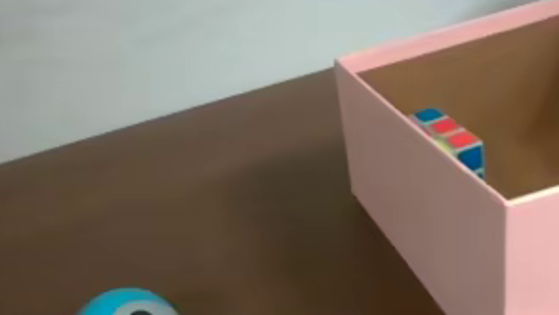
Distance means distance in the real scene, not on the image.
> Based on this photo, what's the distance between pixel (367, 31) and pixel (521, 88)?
approximately 0.234 m
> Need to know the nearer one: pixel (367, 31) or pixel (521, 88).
pixel (521, 88)
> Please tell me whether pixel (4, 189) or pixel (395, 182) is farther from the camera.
pixel (4, 189)
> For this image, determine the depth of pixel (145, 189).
approximately 0.503 m
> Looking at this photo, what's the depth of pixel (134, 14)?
approximately 0.571 m
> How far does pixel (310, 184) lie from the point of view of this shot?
approximately 0.467 m
